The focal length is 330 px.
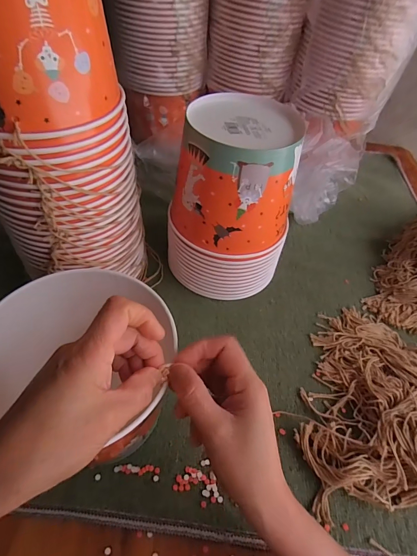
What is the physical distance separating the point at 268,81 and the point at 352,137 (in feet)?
0.629

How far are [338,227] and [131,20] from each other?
0.488 metres

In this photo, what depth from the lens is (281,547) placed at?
21.9cm

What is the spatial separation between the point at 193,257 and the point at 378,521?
347 mm

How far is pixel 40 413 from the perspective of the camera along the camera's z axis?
179mm

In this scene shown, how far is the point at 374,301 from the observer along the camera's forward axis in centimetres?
48.7

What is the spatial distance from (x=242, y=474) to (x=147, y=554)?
0.162 metres

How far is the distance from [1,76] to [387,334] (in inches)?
19.63

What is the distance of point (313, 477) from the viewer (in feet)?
1.105

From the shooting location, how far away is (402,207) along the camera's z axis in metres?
0.647

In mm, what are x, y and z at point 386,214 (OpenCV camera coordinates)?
(344, -123, 630)

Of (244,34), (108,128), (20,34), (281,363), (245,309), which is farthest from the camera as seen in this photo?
(244,34)

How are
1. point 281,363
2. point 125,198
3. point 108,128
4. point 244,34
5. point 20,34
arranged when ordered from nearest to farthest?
1. point 20,34
2. point 108,128
3. point 125,198
4. point 281,363
5. point 244,34

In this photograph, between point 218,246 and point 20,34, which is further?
point 218,246

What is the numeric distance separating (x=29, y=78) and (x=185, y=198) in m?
0.185

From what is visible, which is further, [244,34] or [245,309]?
[244,34]

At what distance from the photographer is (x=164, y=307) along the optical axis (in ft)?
0.972

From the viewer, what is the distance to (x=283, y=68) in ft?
1.906

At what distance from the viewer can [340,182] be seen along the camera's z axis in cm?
62.3

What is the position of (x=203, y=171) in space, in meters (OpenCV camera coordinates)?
(-0.006, -0.113, 0.346)

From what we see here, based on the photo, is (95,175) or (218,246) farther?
(218,246)

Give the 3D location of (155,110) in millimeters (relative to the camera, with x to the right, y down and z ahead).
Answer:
(-100, -316, 615)

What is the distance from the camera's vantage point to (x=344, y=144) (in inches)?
21.80
